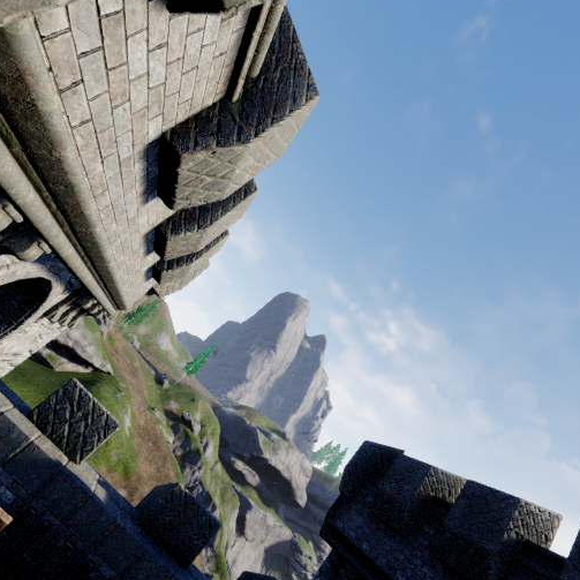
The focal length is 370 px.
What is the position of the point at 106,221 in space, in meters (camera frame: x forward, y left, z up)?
(4.21, 2.05, 0.76)

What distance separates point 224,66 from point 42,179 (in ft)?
5.67

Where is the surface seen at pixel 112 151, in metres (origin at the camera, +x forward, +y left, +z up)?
(3.04, 1.44, 1.13)

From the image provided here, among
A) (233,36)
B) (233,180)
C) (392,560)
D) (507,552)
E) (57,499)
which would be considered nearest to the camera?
(233,36)

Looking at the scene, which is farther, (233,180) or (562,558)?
(562,558)

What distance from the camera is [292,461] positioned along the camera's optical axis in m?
80.1

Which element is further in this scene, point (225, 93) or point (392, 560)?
point (392, 560)

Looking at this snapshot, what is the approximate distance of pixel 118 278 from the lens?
657cm

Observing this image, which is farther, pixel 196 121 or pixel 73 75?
pixel 196 121

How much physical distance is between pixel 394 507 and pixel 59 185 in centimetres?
1029

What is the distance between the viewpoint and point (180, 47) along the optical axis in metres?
2.54

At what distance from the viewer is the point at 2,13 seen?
1421mm

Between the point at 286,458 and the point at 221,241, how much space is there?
79.4m

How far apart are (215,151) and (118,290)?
492cm

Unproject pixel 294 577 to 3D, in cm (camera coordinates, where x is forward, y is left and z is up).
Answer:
(7659, -111, -5923)

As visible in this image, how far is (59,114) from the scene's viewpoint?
218cm

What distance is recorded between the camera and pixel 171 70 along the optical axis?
269 cm

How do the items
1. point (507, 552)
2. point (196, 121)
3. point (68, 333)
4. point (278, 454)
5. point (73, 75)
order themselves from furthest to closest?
point (278, 454) → point (68, 333) → point (507, 552) → point (196, 121) → point (73, 75)

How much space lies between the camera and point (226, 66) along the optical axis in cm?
319

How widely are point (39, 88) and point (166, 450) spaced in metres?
52.8

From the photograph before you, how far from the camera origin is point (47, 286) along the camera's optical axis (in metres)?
6.16

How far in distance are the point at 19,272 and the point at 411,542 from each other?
9.90 m

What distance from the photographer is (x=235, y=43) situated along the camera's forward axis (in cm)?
299
